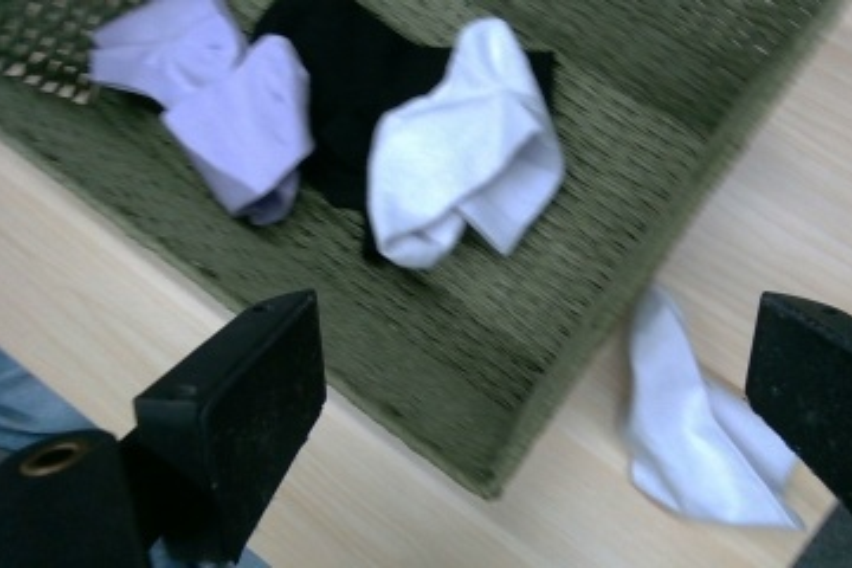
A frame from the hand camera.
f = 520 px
Looking at the image, the woven basket at (462, 339) is positioned relative to the white sock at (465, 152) in this vertical direction: down.
In image terms, the vertical direction the woven basket at (462, 339) must move to reach the black garment at (372, 69) is up.
